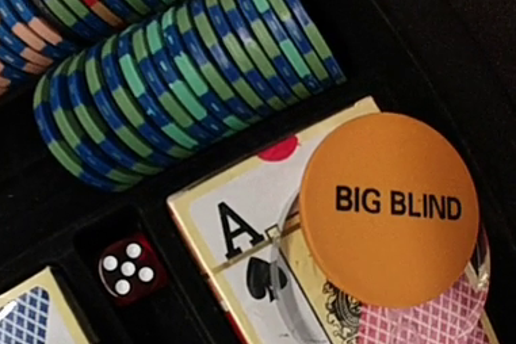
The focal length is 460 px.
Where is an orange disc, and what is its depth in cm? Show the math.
Position in the image: (386, 198)
Endpoints: (355, 119), (423, 301)
Size in pixels = √((423 - 355)² + (301 - 119)²) = 194 px
Actual size ≈ 4.7 cm
Depth = focal length × actual size / size in pixels = 460 × 4.7 / 194 = 11.1 cm
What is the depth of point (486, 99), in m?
0.111
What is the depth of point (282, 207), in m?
0.116
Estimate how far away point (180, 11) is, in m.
0.108
